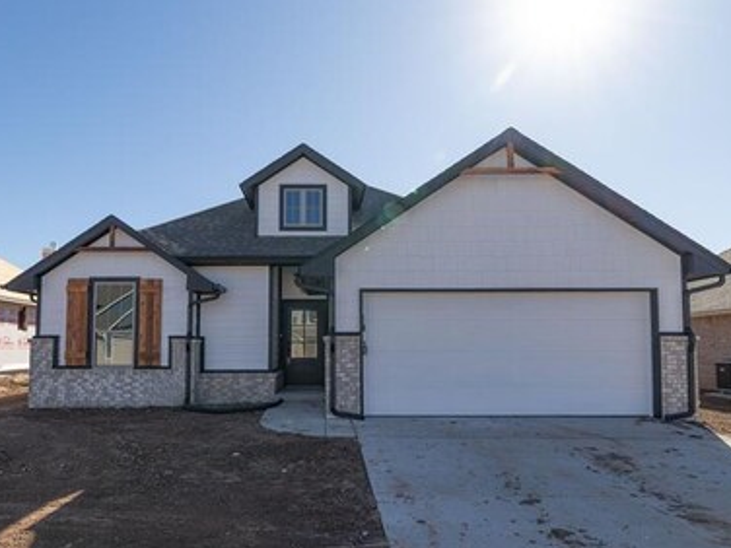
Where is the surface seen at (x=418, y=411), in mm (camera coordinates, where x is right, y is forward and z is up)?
(942, 9969, -2571)

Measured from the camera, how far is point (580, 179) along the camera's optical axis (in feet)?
34.6

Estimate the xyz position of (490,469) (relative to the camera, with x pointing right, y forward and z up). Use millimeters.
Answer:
(1564, 6891, -2514)

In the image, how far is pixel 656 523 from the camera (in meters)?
5.35

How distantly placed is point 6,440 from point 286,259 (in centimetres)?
677

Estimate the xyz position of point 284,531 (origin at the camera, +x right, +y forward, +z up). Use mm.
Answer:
(-764, 4807, -2403)

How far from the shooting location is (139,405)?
1135cm

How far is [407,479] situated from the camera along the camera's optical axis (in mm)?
6447

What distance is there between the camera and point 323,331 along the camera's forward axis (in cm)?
1404

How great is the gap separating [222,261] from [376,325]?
456cm

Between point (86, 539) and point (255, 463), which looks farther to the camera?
point (255, 463)

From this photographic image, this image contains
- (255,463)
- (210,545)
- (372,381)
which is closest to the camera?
(210,545)

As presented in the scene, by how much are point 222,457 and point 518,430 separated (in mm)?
4827

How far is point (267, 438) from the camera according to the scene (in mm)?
8415

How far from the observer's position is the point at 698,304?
18863mm

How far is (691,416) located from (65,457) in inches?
420

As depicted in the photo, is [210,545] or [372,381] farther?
[372,381]

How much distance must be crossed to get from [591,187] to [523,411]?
4301 millimetres

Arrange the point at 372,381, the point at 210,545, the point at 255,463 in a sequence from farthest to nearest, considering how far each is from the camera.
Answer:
the point at 372,381 → the point at 255,463 → the point at 210,545

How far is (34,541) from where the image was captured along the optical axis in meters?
4.35

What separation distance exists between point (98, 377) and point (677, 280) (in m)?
11.9

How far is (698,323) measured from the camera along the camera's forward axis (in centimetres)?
1888

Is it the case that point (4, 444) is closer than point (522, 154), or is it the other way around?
point (4, 444)
